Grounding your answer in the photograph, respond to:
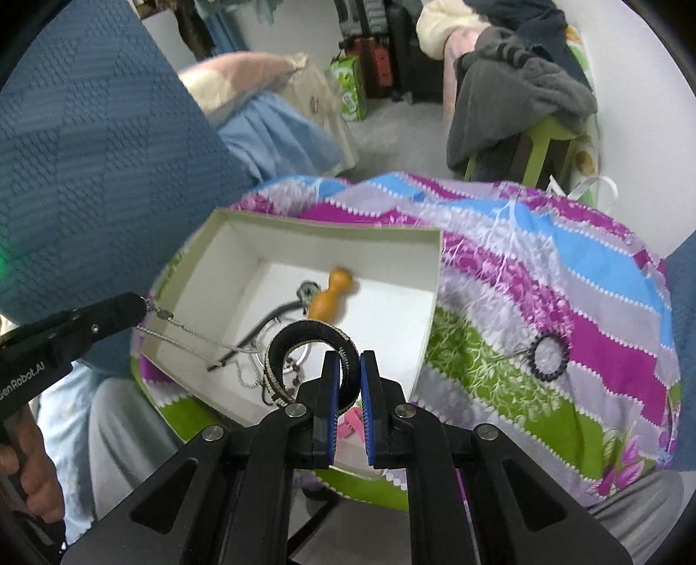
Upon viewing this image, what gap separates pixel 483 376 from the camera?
22.2 centimetres

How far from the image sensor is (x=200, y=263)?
10.44 inches

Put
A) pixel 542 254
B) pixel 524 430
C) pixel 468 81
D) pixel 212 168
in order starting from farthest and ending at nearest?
pixel 468 81 > pixel 212 168 > pixel 542 254 > pixel 524 430

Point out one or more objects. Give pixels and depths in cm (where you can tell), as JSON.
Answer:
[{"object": "metal charm", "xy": [306, 290], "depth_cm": 30.8}, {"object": "orange gourd-shaped pendant", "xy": [333, 297], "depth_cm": 28.7}, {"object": "silver chain necklace", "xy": [186, 330]}, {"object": "small black beaded ring", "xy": [549, 354]}, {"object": "black-and-cream patterned bangle", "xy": [304, 344]}, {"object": "white open box", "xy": [321, 231], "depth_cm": 23.1}]

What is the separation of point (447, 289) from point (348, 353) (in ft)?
0.64

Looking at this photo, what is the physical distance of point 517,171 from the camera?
0.62 metres

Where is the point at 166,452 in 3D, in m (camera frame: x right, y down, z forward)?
(-0.188, 0.172, 0.195)

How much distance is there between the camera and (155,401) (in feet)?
0.66

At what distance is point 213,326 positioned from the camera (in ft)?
0.98

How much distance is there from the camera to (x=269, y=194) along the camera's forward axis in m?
0.33

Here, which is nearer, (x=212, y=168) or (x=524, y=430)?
(x=524, y=430)

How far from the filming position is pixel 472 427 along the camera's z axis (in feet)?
0.66

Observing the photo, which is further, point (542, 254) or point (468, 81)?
point (468, 81)

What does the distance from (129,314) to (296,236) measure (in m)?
0.17

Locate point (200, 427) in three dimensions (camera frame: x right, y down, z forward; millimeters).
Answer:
(-138, 131, 203)

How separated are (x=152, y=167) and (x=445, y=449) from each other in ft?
1.18

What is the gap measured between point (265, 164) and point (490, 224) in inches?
14.28

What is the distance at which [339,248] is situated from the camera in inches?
9.96
